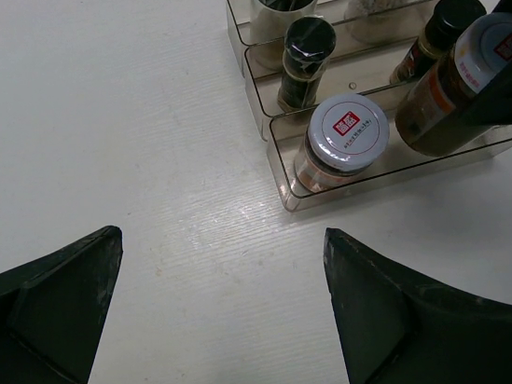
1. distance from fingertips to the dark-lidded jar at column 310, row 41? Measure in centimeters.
21.3 centimeters
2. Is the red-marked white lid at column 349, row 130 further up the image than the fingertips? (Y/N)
Y
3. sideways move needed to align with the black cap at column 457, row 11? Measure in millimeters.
right 187 millimeters
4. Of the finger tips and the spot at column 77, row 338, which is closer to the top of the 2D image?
the finger tips
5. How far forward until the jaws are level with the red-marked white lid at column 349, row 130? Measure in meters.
0.137 meters
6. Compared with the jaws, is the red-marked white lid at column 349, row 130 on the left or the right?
right
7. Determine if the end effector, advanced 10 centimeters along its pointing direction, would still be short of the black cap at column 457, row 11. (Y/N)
Y
